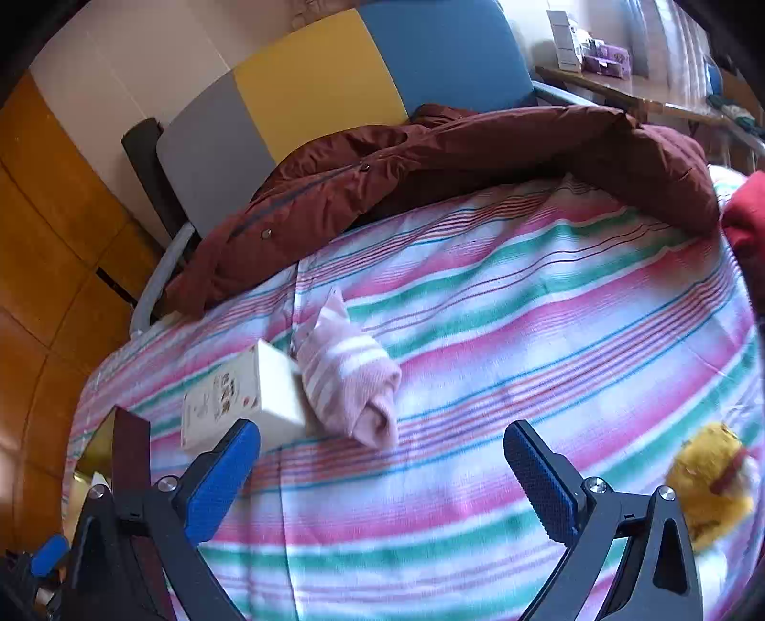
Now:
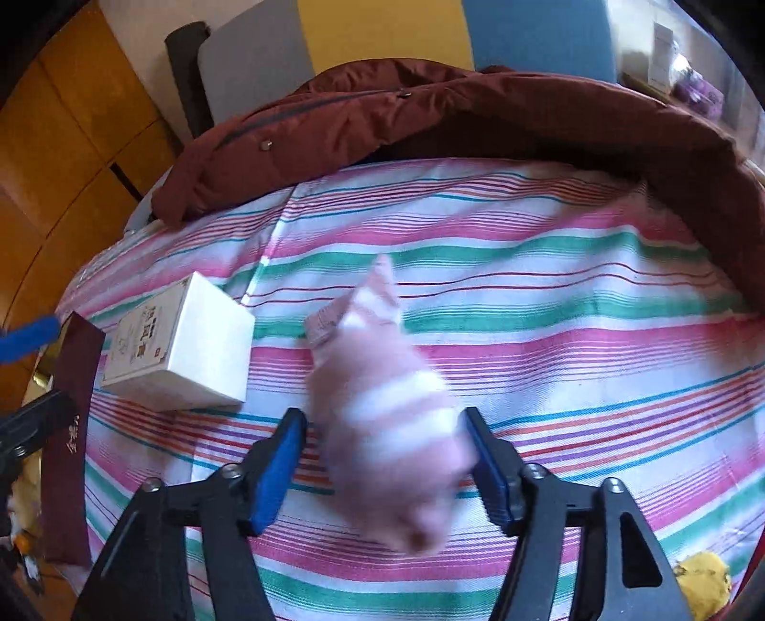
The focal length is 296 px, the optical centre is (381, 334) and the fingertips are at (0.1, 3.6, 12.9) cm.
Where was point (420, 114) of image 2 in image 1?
[382, 182]
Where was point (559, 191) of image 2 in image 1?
[502, 211]
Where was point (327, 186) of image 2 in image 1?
[325, 257]
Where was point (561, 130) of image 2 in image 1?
[491, 162]
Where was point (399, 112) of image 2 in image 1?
[366, 184]
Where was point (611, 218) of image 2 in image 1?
[545, 218]
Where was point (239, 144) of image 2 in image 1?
[246, 237]
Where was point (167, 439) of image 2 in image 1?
[252, 482]
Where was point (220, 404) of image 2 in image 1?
[295, 437]
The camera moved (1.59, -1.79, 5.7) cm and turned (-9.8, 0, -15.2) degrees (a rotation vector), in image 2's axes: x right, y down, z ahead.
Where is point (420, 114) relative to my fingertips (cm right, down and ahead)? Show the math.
Same point in image 1: (382, 182)
Lens distortion: too large to triangulate
Depth ~ 18.1 cm
Right of the camera ~ 3.1 cm
Down from the camera ~ -17.2 cm
Offset = (right, down, depth) - fingertips = (3.1, -17.2, 18.1) - (0.1, 3.6, 12.9) = (3.0, -20.8, 5.2) cm
Would the fingertips close on that exact spot? no
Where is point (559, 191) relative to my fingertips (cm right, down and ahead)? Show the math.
Same point in image 1: (502, 211)
Lens distortion: too large to triangulate
Depth ~ 16.8 cm
Right of the camera ~ 13.1 cm
Down from the camera ~ -10.5 cm
Offset = (right, down, depth) - fingertips = (13.1, -10.5, 16.8) - (0.1, 3.6, 12.9) = (13.0, -14.1, 3.9) cm
Would the fingertips close on that exact spot? no
